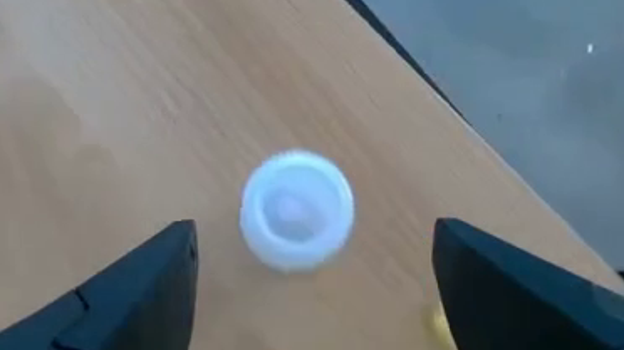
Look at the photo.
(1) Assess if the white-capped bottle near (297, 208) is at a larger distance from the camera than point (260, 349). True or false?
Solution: False
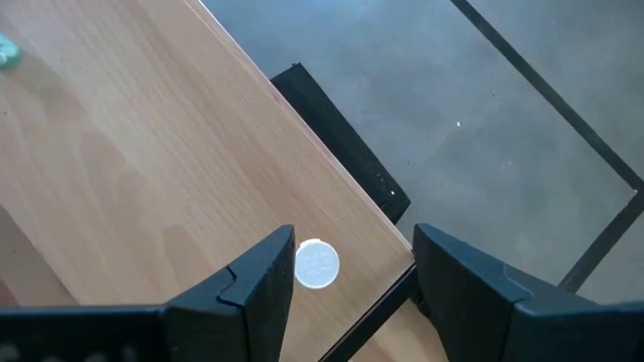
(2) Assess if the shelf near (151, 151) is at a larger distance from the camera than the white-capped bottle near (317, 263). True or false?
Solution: True
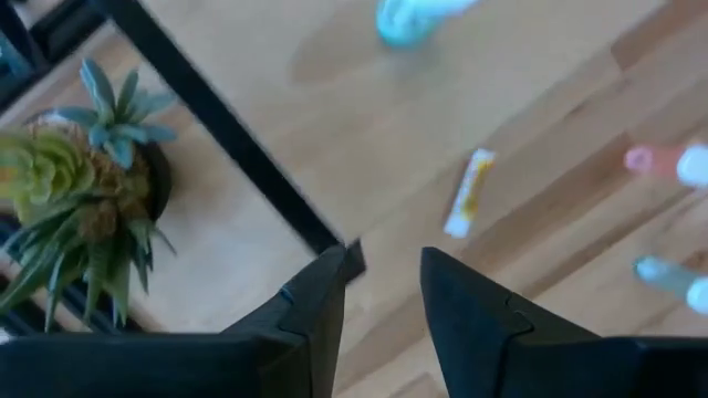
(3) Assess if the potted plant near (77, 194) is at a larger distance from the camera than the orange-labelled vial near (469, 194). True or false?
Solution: False
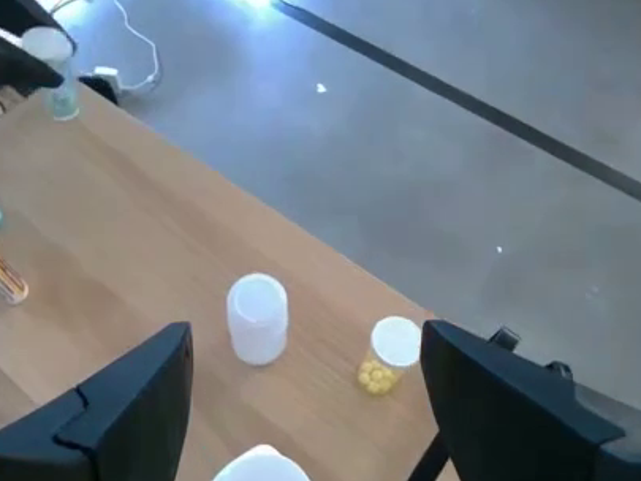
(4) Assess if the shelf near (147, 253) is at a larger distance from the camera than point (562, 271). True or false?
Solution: False
